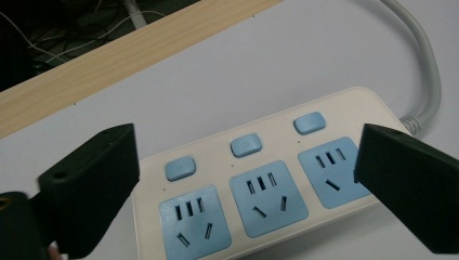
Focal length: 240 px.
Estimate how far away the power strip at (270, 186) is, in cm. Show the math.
True size: about 6.8 cm
Opposite edges: (248, 124), (288, 237)
Size in the image = sqrt((288 - 248)^2 + (237 - 124)^2) = 120 px
Depth = focal length * true size / size in the image = 240 * 6.8 / 120 = 13.6 cm
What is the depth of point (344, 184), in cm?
12.5
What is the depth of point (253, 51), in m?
0.22
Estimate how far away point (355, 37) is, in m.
0.21
